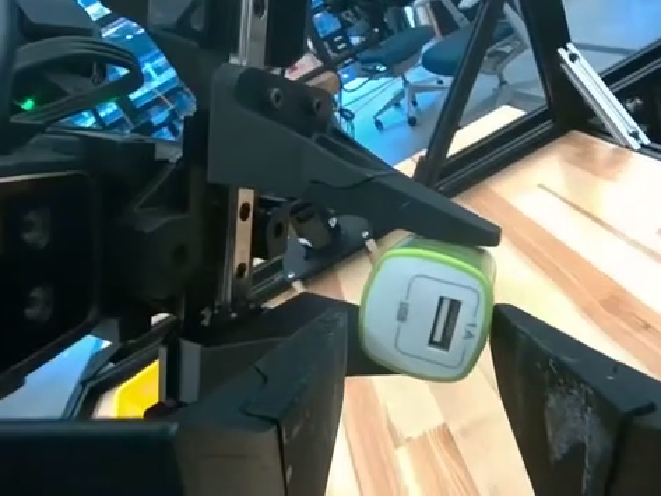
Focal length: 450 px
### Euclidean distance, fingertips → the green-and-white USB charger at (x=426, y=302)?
roughly 1.1 cm

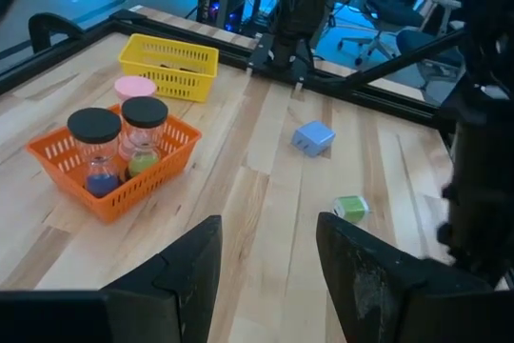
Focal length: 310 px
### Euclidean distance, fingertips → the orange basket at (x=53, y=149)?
roughly 31.1 cm

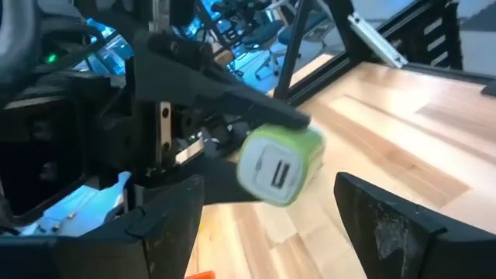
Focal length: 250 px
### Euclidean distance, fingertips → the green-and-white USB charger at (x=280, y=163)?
roughly 1.6 cm

